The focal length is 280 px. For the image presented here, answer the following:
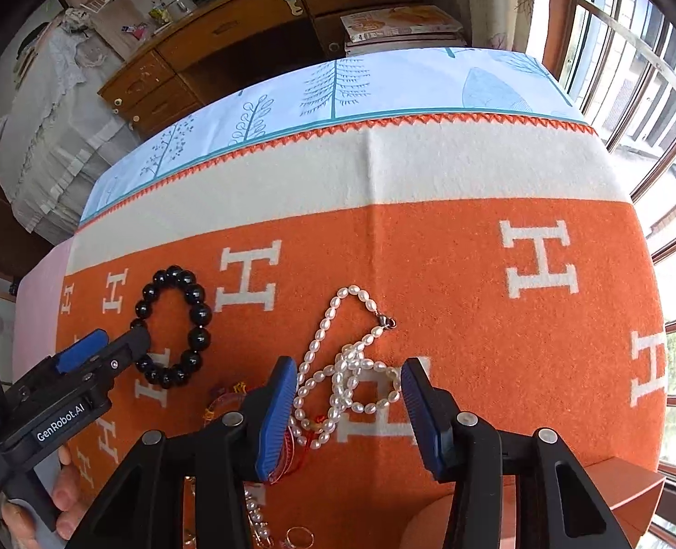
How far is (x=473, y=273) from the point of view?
13.3cm

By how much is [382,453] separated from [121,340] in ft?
0.552

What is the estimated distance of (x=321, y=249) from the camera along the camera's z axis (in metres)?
0.161

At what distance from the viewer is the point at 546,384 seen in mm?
104

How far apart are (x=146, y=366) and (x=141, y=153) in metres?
0.306

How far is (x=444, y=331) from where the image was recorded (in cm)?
12.9

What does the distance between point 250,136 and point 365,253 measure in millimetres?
161

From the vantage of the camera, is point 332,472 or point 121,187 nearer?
point 332,472

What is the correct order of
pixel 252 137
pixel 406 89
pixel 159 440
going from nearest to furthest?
1. pixel 159 440
2. pixel 406 89
3. pixel 252 137

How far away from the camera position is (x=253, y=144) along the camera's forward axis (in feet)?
0.691

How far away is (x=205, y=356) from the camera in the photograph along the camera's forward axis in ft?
0.531

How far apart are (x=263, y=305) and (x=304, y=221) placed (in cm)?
5.7

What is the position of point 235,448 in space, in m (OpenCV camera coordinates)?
(-0.030, 0.049, 0.066)

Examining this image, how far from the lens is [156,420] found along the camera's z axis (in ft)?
0.524

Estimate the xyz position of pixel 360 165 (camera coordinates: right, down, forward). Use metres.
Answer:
(0.014, -0.071, 0.173)

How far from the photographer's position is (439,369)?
0.124 m

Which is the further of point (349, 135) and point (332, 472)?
point (349, 135)
